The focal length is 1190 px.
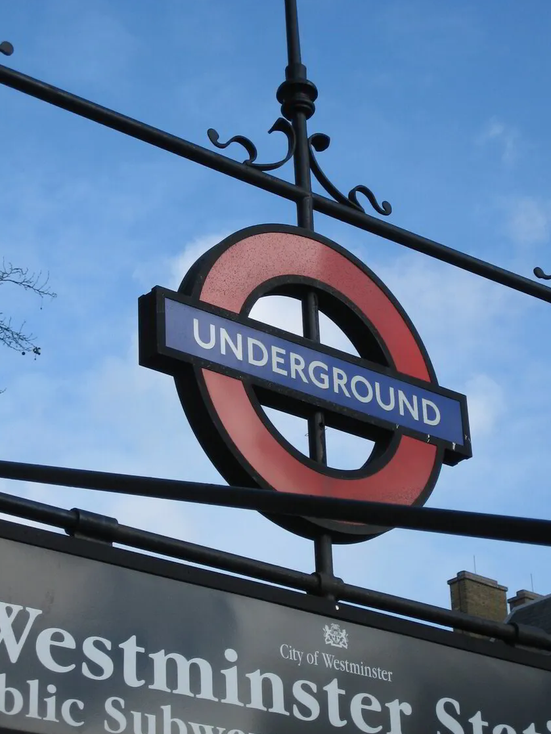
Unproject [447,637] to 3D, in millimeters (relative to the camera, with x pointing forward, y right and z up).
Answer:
(3431, 497, -781)

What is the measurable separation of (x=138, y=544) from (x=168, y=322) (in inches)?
49.8

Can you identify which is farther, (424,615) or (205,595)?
(424,615)

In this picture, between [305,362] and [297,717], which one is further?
[305,362]

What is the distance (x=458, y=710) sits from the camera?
329 cm

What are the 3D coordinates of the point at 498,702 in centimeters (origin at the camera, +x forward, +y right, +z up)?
(341, 64, -96)

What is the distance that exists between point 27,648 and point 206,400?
5.50 ft

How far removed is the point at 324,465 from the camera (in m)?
4.53

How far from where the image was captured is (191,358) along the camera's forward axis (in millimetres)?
4267

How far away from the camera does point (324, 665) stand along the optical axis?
10.2 ft

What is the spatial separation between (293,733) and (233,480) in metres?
1.53

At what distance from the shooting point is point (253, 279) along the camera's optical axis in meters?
4.81

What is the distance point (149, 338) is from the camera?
4.20 metres

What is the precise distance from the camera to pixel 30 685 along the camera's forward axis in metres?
2.66

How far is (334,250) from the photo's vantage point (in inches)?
205

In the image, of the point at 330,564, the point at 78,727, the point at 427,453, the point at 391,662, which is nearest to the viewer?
the point at 78,727

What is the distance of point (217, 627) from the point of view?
3.01 m

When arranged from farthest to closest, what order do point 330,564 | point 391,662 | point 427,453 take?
point 427,453, point 330,564, point 391,662

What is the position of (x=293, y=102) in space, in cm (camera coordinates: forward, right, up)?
(549, 8, 122)

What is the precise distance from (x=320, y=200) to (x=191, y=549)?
2.30m

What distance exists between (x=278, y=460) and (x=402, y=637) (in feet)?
4.03

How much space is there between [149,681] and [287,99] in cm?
336
